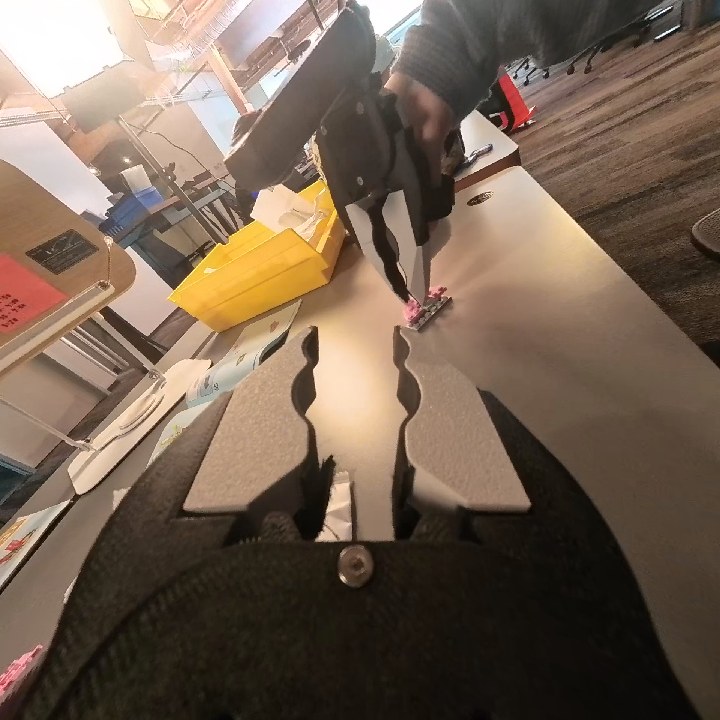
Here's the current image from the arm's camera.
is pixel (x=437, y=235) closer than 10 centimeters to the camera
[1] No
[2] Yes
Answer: 1
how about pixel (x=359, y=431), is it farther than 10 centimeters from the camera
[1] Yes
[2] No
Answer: 1
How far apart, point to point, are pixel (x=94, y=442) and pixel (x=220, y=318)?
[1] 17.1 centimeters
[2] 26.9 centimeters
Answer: 2
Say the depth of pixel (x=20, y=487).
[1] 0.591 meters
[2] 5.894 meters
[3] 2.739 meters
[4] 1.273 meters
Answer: 3
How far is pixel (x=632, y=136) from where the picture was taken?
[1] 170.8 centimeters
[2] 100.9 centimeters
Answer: 1
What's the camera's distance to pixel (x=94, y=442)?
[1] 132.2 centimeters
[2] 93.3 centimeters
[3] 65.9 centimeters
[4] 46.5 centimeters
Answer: 4
